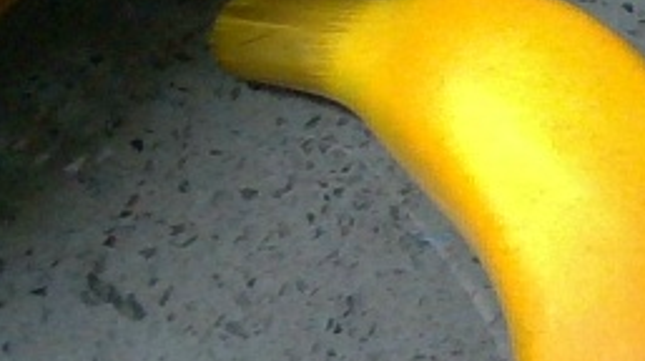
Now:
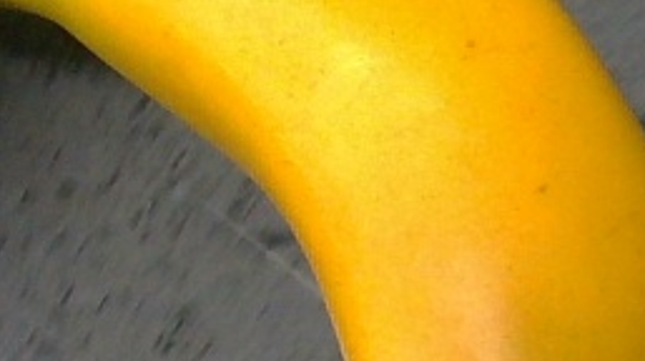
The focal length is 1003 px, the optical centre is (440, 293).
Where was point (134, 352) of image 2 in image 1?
[308, 333]
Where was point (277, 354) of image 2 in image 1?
[431, 338]
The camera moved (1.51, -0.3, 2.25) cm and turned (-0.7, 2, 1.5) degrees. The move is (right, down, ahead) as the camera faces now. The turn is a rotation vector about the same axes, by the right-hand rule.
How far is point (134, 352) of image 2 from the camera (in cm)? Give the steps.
In image 1: (308, 333)
Lens distortion: small
Without the rotation = (308, 333) rotated by (0.7, -2, -1.5) degrees = (273, 325)
Parallax in x = 273 - 134 = 139 px
Pixels from centre = 273 - 440 = -167 px
Depth = (focal length * move right - pixels from centre * move ahead) / parallax = (1003 * 1.51 - (-167) * 2.25) / 139 = (1514.53 - (-375.75)) / 139 = 1890.28 / 139 = 13.6 cm
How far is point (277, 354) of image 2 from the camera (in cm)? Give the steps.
In image 1: (431, 338)
Lens distortion: small
Without the rotation = (431, 338) rotated by (0.7, -2, -1.5) degrees = (397, 326)
Parallax in x = 397 - 277 = 120 px
Pixels from centre = 397 - 440 = -43 px
Depth = (focal length * move right - pixels from centre * move ahead) / parallax = (1003 * 1.51 - (-43) * 2.25) / 120 = (1514.53 - (-96.75)) / 120 = 1611.28 / 120 = 13.4 cm
